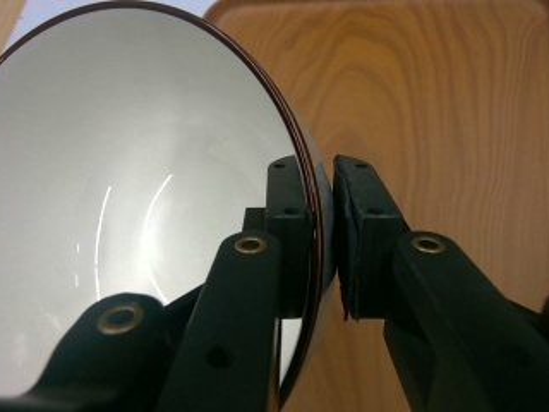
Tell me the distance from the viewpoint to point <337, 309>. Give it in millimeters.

Depth: 223 millimeters.

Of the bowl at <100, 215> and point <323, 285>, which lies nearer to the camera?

I'd say point <323, 285>.

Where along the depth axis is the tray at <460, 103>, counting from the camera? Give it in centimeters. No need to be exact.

Depth: 24 centimeters.

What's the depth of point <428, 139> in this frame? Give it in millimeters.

Point <428, 139> sits about 242 millimeters away.

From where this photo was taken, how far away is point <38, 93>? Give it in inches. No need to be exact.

Somewhere near 6 inches.

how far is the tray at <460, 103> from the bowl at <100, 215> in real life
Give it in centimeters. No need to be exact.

23 centimeters

